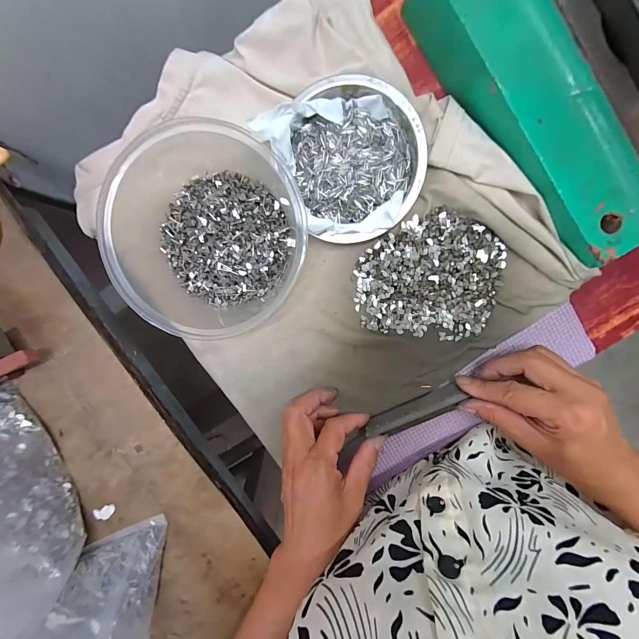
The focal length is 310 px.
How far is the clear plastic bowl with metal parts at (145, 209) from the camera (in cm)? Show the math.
Opposite edges: (202, 118), (202, 340)
Actual size ≈ 16.8 cm
Apparent size = 340 - 118 = 222 px
Distance from the camera = focal length · actual size / apparent size = 310 · 16.8 / 222 = 23.5 cm
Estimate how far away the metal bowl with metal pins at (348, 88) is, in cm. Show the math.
Opposite edges: (357, 73), (357, 243)
Actual size ≈ 13.6 cm
Apparent size = 243 - 73 = 170 px
Distance from the camera = focal length · actual size / apparent size = 310 · 13.6 / 170 = 24.8 cm
